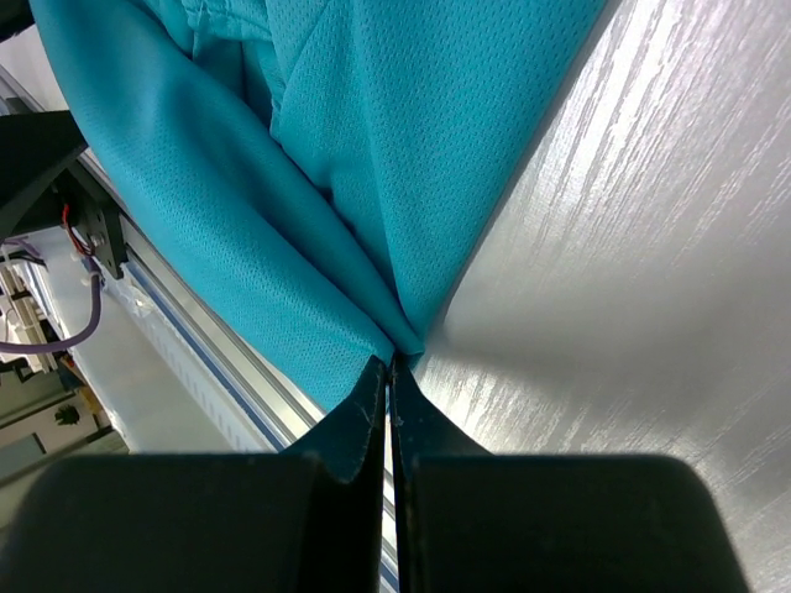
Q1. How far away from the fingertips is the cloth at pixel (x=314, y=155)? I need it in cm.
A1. 6.7 cm from the fingertips.

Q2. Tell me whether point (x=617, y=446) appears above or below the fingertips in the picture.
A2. Point (x=617, y=446) appears below the fingertips in the picture.

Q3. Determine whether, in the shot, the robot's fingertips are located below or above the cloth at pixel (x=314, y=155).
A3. The robot's fingertips appear below the cloth at pixel (x=314, y=155) in the shot.

